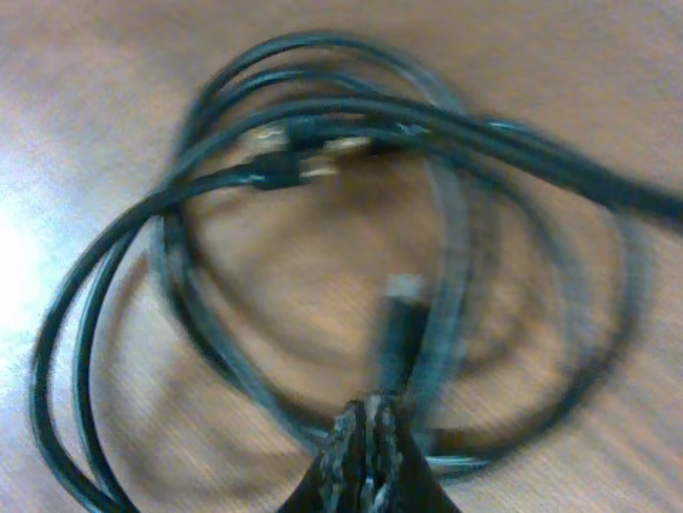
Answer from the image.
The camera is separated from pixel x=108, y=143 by 7.7 inches.
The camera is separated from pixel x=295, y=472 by 6.5 inches.
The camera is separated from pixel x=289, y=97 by 7.5 inches.
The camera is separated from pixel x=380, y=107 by 6.7 inches.
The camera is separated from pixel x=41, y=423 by 6.8 inches.
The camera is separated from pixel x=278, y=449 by 6.5 inches.
